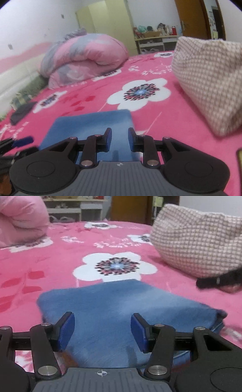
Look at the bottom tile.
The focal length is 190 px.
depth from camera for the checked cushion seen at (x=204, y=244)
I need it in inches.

The camera is 17.9 inches from the checked cushion seen at (x=204, y=244).

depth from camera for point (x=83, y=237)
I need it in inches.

The camera is 31.9 inches from point (x=83, y=237).

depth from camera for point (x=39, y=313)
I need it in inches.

The camera is 11.7 inches from point (x=39, y=313).

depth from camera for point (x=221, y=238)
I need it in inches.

The camera is 16.9 inches from point (x=221, y=238).

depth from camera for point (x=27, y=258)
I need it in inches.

The camera is 20.9 inches from point (x=27, y=258).

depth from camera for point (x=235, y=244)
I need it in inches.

The camera is 15.9 inches from point (x=235, y=244).

